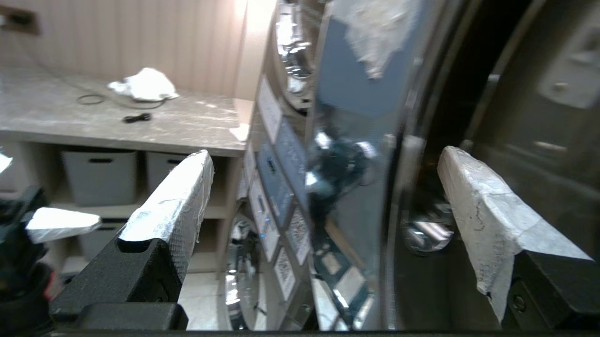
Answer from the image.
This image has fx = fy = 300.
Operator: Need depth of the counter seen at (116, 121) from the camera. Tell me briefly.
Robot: That's 1.16 meters.
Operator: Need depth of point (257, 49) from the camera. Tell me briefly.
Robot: That's 1.50 meters.
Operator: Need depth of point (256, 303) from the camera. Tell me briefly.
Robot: That's 0.97 meters.
